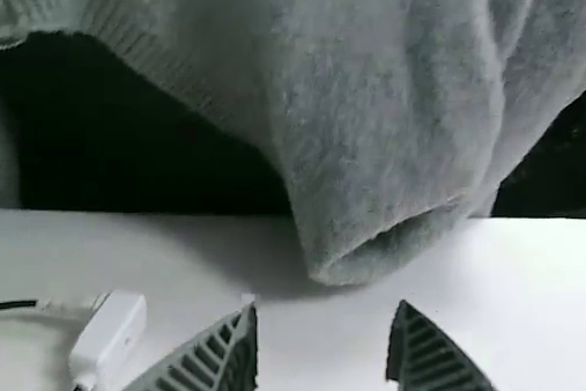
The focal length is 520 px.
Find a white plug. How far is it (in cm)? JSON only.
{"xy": [104, 346], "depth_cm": 25.6}
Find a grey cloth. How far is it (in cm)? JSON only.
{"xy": [394, 72], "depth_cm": 29.1}
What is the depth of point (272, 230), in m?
0.378
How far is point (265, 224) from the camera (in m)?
0.382
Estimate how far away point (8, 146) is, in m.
0.397
